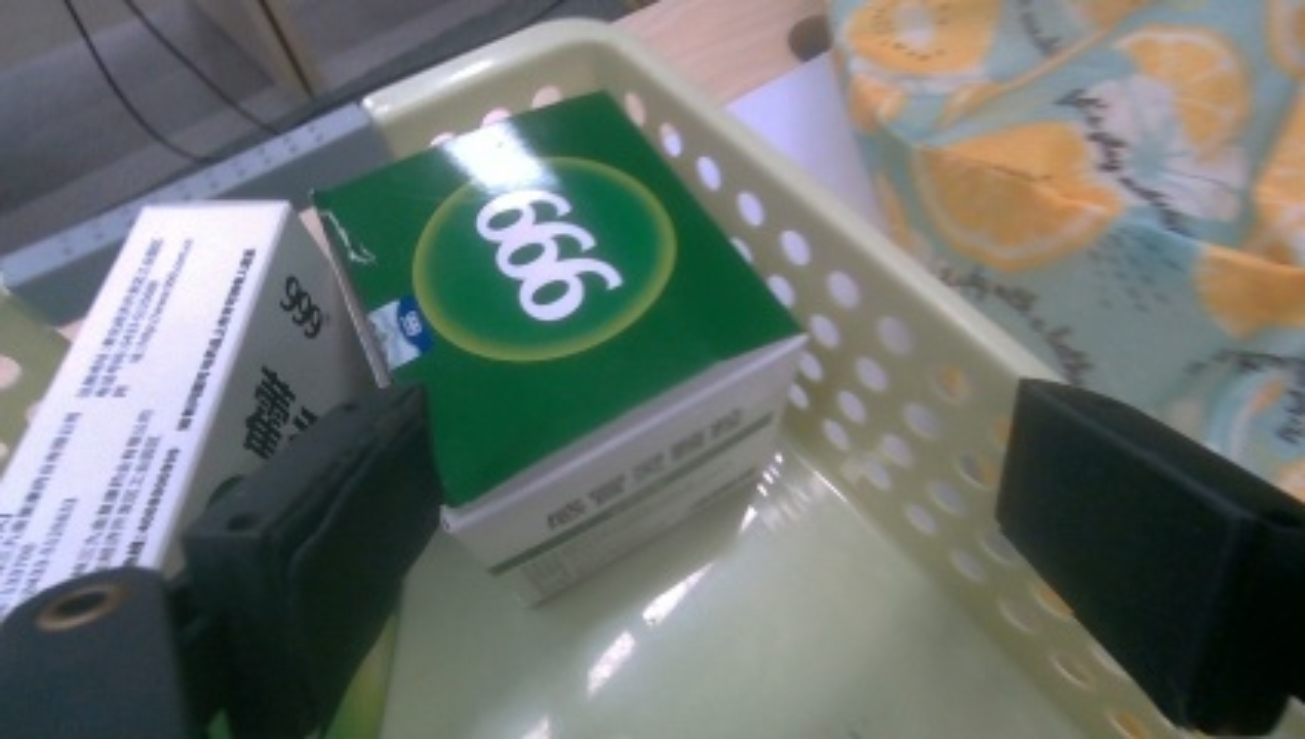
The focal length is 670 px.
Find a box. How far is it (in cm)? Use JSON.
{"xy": [564, 300], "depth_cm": 13.2}
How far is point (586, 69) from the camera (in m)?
0.172
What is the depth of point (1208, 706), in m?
0.064
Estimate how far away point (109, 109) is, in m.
1.227
